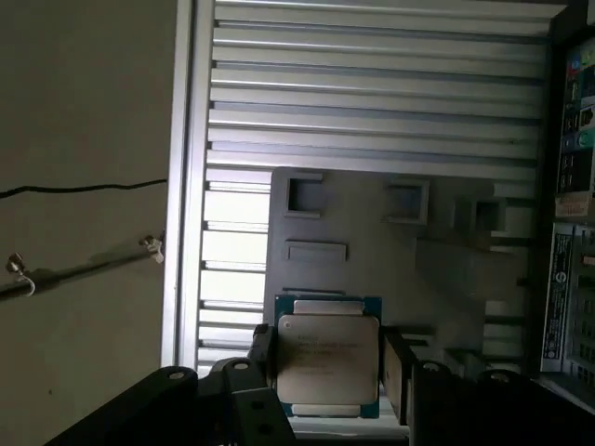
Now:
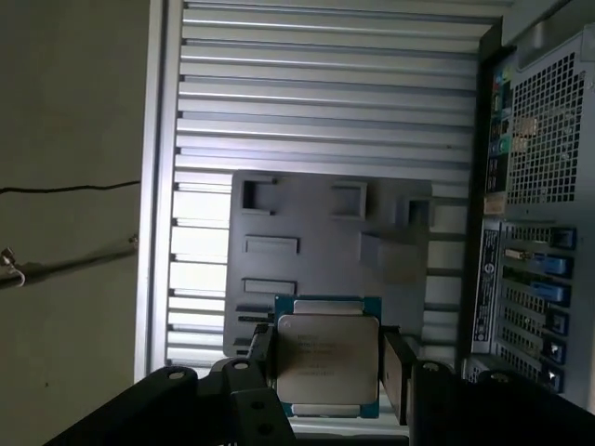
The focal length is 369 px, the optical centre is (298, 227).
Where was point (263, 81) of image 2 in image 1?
[306, 67]
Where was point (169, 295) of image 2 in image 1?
[200, 307]
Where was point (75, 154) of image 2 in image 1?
[80, 153]
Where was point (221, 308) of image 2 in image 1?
[258, 322]
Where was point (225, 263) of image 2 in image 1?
[263, 271]
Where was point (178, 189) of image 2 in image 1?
[209, 188]
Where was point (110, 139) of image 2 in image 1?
[116, 137]
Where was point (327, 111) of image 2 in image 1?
[378, 101]
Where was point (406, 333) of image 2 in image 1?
[463, 348]
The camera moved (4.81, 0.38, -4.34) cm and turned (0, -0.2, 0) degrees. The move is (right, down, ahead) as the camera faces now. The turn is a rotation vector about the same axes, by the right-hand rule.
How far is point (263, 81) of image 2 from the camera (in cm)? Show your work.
Match in image 1: (306, 67)
Lens distortion: small
Without the rotation = (306, 67) rotated by (0, 0.2, 0) degrees = (307, 67)
Shift in x = 307 - 263 = 44 px
Pixels from centre = 307 - 298 = 9 px
Depth = (focal length × move right - pixels from centre × move ahead) / shift = (369 × 4.81 - 9 × (-4.34)) / 44 = (1774.89 - (-39.06)) / 44 = 1813.95 / 44 = 41.2 cm
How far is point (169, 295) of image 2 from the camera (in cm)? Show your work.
Match in image 1: (200, 307)
Lens distortion: small
Without the rotation = (200, 307) rotated by (0, 0.2, 0) degrees = (201, 307)
Shift in x = 201 - 169 = 32 px
Pixels from centre = 201 - 298 = -97 px
Depth = (focal length × move right - pixels from centre × move ahead) / shift = (369 × 4.81 - (-97) × (-4.34)) / 32 = (1774.89 - 420.98) / 32 = 1353.91 / 32 = 42.3 cm
